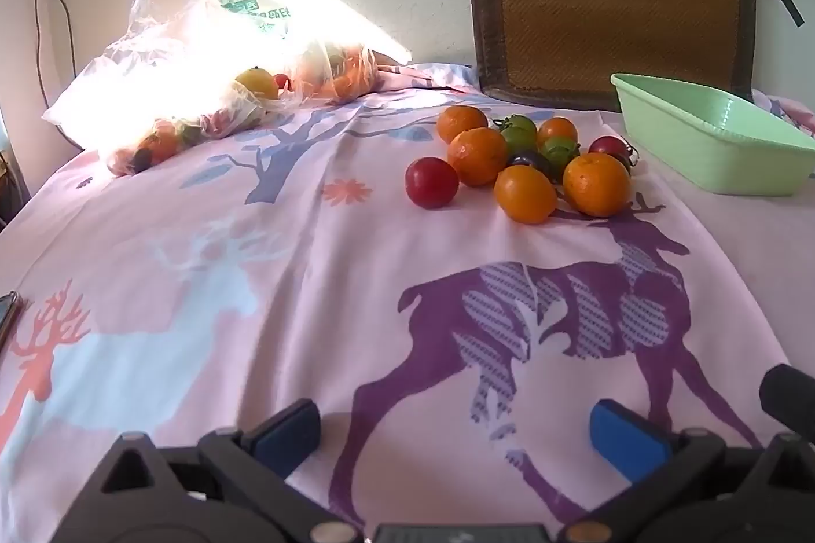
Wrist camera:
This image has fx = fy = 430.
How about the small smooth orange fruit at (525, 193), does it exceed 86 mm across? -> Nope
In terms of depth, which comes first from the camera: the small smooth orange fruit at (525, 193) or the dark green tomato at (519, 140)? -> The small smooth orange fruit
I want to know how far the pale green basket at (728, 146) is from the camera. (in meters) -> 0.233 m
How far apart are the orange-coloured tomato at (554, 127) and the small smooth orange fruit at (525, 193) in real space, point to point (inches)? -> 3.7 in
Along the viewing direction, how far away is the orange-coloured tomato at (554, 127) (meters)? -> 0.280 m
